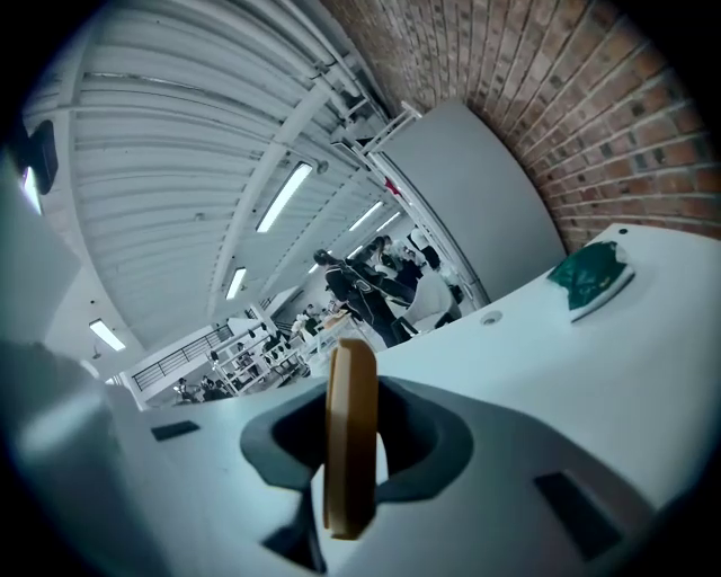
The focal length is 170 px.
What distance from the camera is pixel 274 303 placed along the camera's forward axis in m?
5.074

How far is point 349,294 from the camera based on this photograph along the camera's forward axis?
1668mm

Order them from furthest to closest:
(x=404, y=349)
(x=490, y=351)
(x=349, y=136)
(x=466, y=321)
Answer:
(x=349, y=136) → (x=404, y=349) → (x=466, y=321) → (x=490, y=351)

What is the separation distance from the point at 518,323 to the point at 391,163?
0.856 m

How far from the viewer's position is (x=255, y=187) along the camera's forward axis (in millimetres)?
1725

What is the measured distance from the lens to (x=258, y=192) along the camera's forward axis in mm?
1813

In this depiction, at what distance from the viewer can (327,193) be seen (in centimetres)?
319.7

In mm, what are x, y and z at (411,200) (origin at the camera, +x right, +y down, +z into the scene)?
(245, -454, 758)

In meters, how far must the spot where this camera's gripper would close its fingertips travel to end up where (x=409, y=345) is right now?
0.477

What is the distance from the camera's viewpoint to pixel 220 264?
2608mm

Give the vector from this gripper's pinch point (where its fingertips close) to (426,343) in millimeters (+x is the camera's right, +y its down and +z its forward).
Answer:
(200, 98, 372)

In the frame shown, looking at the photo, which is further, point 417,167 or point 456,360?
point 417,167

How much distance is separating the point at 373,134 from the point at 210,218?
8.090 feet

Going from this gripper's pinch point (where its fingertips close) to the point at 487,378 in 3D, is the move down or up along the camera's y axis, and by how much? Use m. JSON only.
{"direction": "down", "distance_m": 0.096}

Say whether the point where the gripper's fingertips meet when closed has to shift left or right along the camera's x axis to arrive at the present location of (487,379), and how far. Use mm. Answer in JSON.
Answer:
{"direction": "right", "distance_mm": 223}

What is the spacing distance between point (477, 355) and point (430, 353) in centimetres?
13.6

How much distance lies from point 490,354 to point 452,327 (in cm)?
18.0

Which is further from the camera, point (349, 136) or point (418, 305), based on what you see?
point (349, 136)

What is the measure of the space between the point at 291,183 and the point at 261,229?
869mm

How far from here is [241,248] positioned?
2865 millimetres

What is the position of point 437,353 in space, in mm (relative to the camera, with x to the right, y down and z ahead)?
(194, 156, 401)

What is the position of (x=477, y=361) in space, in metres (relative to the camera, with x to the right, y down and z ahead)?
(0.230, 0.137, 0.288)

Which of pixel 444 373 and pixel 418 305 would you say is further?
pixel 418 305

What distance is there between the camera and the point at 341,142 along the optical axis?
1.762 metres

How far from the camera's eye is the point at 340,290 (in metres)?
1.663

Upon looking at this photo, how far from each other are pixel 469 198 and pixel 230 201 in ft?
8.740

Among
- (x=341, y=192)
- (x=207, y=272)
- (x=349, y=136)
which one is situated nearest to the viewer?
(x=349, y=136)
